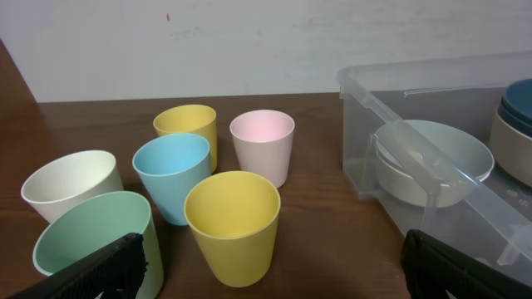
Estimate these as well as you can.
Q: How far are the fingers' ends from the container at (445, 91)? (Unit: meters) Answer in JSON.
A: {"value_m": 0.358}
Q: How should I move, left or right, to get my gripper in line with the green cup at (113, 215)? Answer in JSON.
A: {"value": "left"}
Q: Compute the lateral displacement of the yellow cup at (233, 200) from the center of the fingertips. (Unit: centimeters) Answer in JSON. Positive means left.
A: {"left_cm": 3.1}
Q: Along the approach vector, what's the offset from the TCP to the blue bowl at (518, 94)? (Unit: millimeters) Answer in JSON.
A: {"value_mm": 238}
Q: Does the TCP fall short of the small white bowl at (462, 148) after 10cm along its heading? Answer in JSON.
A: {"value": true}
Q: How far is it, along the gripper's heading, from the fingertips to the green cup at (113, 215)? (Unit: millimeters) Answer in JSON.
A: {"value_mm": 113}
